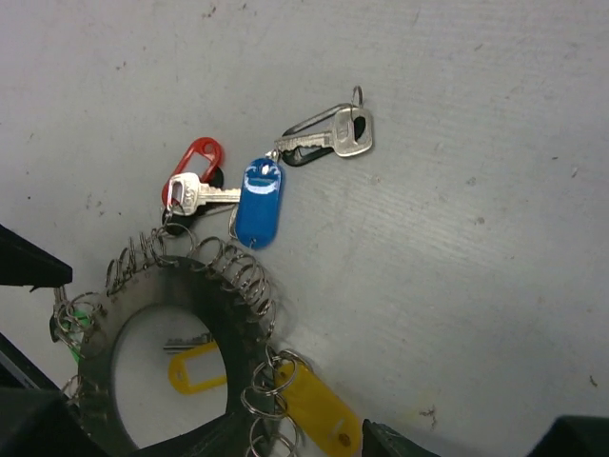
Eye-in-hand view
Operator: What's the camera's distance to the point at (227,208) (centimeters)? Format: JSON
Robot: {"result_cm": 20.2}
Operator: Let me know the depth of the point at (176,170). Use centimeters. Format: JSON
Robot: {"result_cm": 21.5}
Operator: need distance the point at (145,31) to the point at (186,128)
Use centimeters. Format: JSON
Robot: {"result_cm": 7.9}
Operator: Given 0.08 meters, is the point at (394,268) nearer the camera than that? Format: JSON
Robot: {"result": false}
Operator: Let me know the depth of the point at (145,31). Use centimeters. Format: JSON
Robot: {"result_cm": 23.9}
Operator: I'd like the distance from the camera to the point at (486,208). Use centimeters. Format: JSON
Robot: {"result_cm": 15.1}
